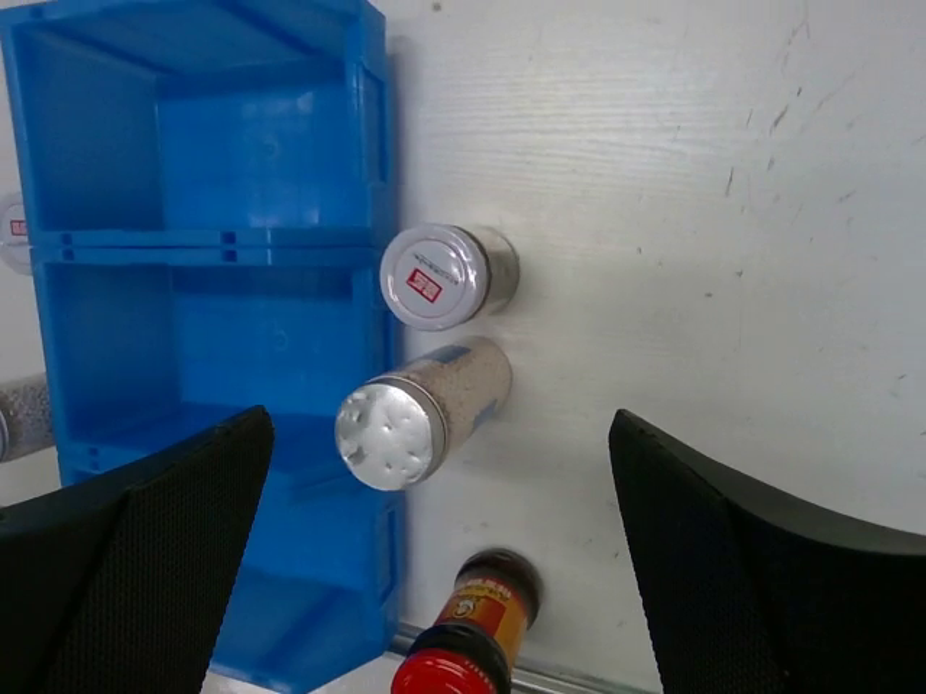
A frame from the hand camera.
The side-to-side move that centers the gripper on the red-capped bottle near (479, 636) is 1.6 cm to the right.
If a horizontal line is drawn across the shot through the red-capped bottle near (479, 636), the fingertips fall above it.
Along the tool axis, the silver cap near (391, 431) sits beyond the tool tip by 6.7 cm.
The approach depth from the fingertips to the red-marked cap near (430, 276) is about 15.4 cm.
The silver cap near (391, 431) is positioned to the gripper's left.
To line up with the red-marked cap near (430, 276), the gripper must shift left.
